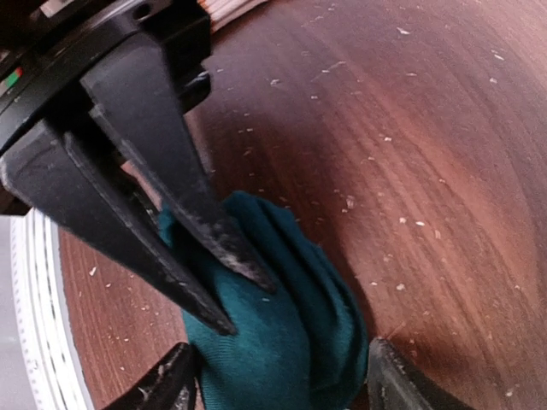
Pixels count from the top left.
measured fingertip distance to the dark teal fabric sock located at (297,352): 17 millimeters
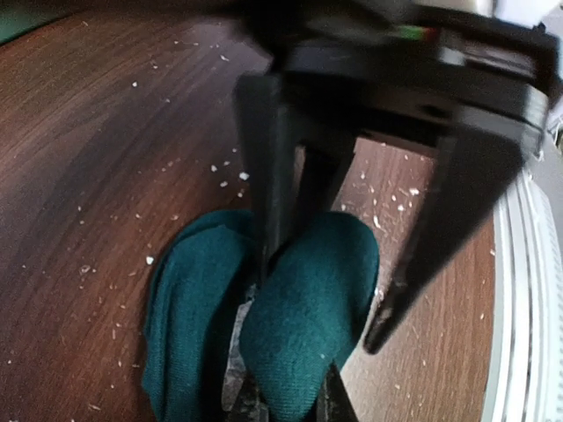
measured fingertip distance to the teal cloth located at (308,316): 31 millimeters
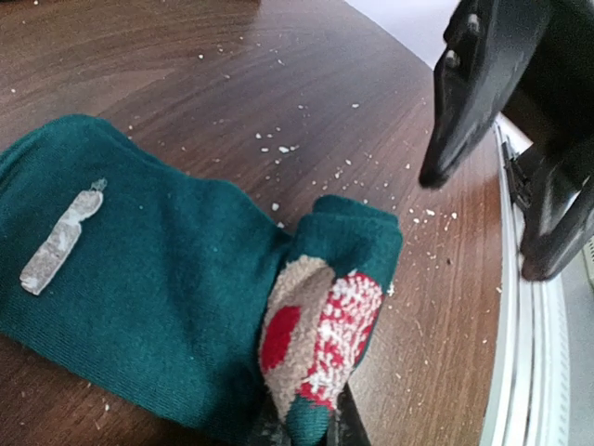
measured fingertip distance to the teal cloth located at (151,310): 56 millimeters
